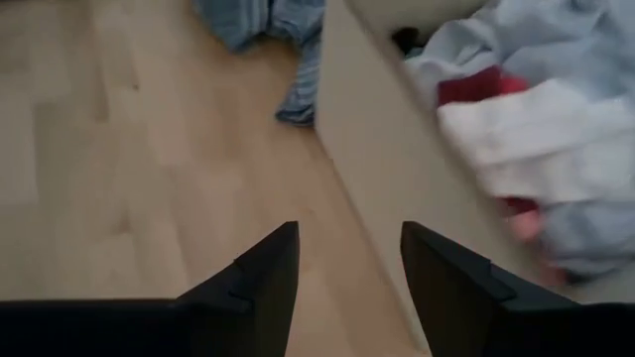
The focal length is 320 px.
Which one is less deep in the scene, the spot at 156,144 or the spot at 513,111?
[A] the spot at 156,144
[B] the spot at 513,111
[B] the spot at 513,111
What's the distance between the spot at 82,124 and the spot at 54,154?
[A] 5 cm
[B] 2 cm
[A] 5 cm
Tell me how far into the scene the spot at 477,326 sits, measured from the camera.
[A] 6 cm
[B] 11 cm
[A] 6 cm
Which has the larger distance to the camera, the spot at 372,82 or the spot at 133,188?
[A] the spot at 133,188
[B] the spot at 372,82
[A] the spot at 133,188
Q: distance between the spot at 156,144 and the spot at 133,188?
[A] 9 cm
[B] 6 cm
[B] 6 cm
